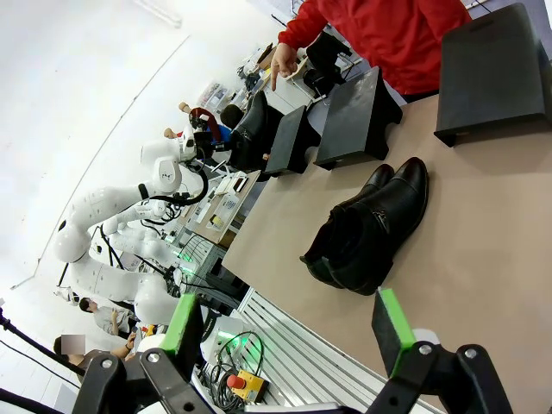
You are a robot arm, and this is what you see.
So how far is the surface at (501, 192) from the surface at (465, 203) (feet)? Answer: 0.2 ft.
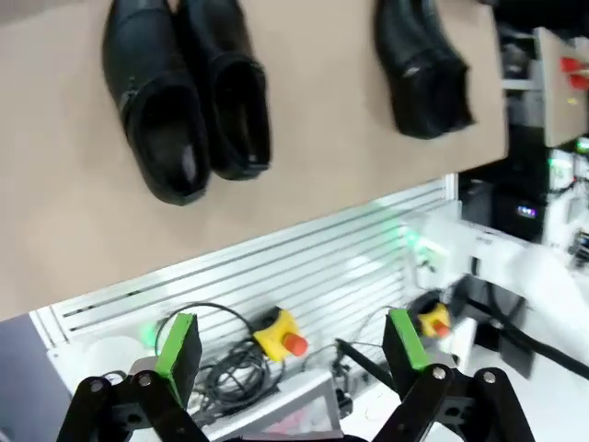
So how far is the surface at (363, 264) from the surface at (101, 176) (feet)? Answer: 1.9 ft.
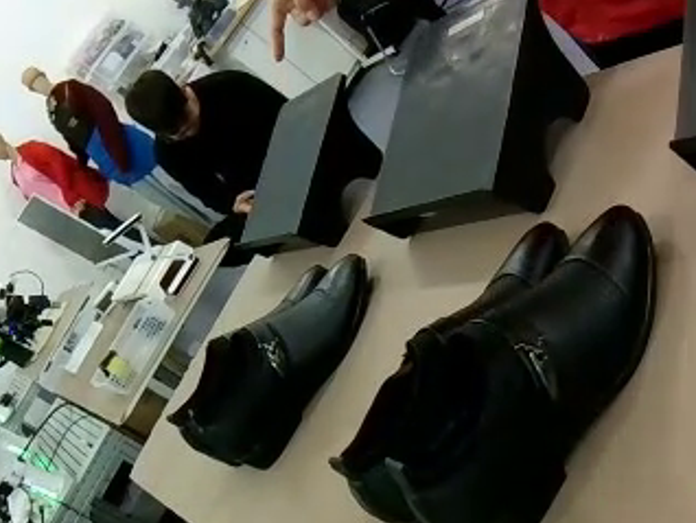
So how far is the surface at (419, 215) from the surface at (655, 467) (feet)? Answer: 1.4 ft.
